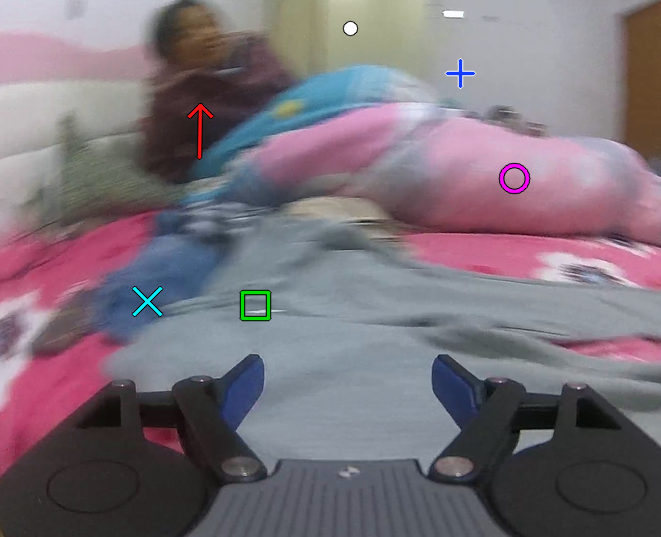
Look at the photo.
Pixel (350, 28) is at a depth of 1928 mm.
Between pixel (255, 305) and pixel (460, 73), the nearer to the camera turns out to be pixel (255, 305).
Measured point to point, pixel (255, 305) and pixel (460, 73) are 2547 mm apart.
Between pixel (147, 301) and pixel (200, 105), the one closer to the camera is pixel (147, 301).
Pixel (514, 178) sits 683 mm from the camera.
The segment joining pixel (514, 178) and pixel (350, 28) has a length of 1845 mm.
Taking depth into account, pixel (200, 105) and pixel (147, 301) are 645 mm apart.
